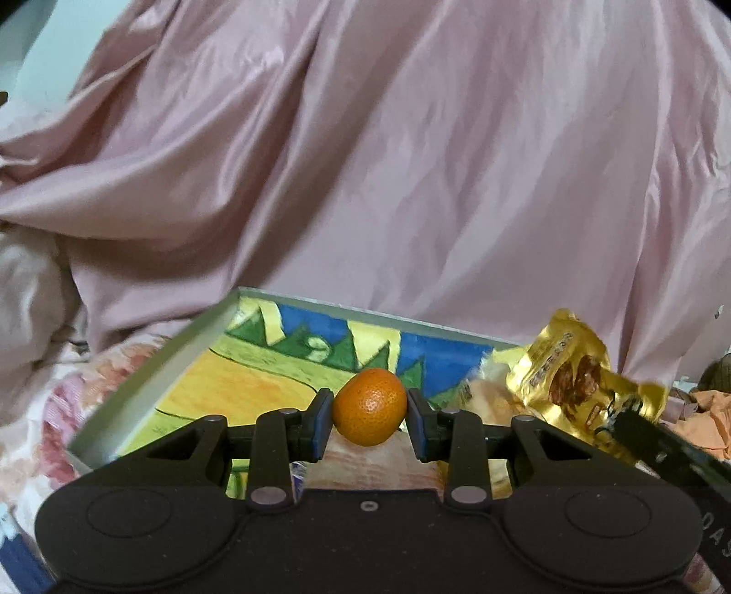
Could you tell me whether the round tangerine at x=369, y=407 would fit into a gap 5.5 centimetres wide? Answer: yep
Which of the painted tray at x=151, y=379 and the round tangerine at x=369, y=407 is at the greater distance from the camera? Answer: painted tray
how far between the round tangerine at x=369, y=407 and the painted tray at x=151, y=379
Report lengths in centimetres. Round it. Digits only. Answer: 17
